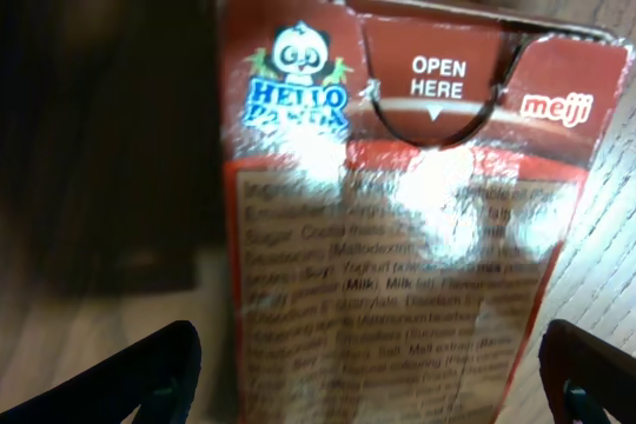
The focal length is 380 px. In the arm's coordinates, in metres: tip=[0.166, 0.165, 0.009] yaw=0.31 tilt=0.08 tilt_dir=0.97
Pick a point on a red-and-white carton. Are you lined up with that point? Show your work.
Red-and-white carton: pixel (403, 177)
Where the gripper would land: (359, 293)
Offset right in the picture: about 0.005 m
Offset up in the picture: about 0.051 m
Picture right, in the arm's axes = (cos(yaw), sin(yaw)) = (cos(0.31), sin(0.31)) = (0.952, 0.305)
Picture up, in the arm's axes = (-sin(yaw), cos(yaw)) = (-0.305, 0.952)
Move = offset right * picture right + offset up * picture up = 0.005 * (0.952, 0.305) + 0.051 * (-0.305, 0.952) = (-0.011, 0.050) m
Goal = tip + move = (0.166, 0.165) + (-0.011, 0.050) = (0.155, 0.215) m
Distance to move = sqrt((-0.011)^2 + 0.050^2) = 0.051 m
Lined up (within 0.02 m)? 0.051 >= 0.02, so no
